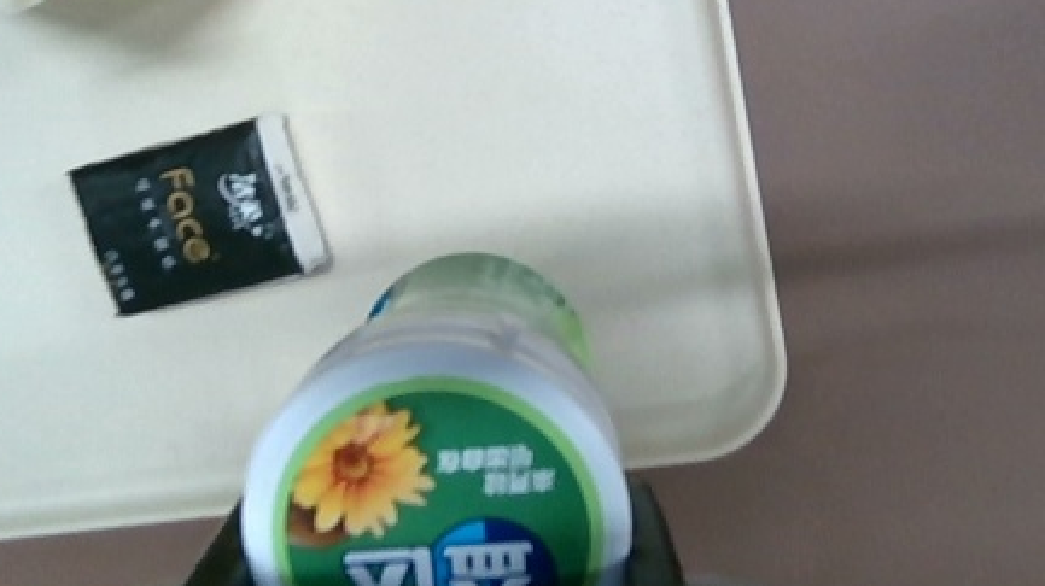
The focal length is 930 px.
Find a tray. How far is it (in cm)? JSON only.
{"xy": [491, 47], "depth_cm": 30.9}
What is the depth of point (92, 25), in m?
0.329
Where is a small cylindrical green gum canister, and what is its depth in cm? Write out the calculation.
Location: (438, 524)
Edge pixels: (245, 549), (614, 437)
Span in the image = sqrt((614 - 245)^2 + (549 - 437)^2) = 386 px
Physical span ≈ 5.2 cm
Distance = focal length * physical span / span in the image = 930 * 5.2 / 386 = 12.5 cm
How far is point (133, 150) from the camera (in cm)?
33.6
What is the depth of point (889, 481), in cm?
31.8
